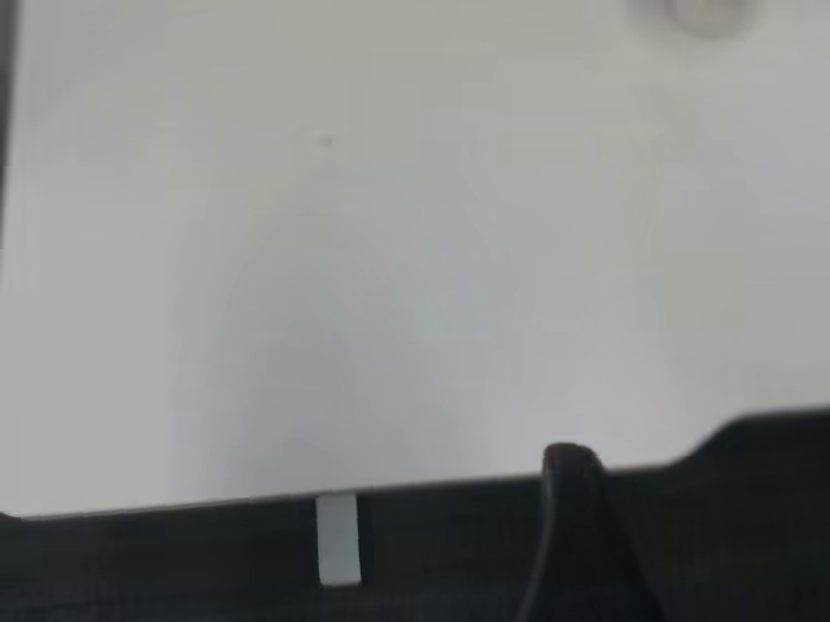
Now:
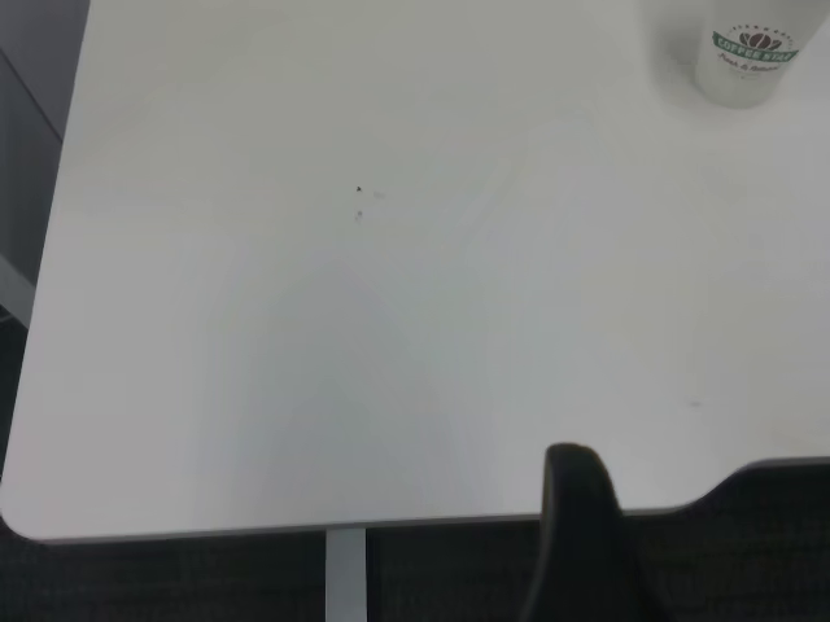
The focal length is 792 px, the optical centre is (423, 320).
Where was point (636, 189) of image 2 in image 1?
[609, 132]
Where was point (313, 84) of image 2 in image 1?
[268, 31]
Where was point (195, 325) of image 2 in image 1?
[160, 294]
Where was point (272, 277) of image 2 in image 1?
[238, 240]
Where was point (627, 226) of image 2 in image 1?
[601, 171]
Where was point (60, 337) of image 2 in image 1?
[19, 312]
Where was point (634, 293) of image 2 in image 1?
[611, 242]
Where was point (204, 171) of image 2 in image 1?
[158, 129]
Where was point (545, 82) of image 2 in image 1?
[512, 20]
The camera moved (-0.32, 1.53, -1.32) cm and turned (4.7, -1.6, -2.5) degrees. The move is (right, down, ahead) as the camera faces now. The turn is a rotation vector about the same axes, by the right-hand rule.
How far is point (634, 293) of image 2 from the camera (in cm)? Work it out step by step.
Same point in image 1: (611, 242)
Lens distortion: small
Without the rotation = (611, 242) rotated by (-4.7, 1.6, 2.5) degrees = (635, 316)
Disparity in y = 316 - 293 = 23 px
Pixels from centre = 316 - 320 = -4 px
Depth = (focal length × move down - pixels from centre × move ahead) / disparity = (792 × 1.53 - (-4) × (-1.32)) / 23 = (1211.76 - 5.28) / 23 = 1206.48 / 23 = 52.5 cm
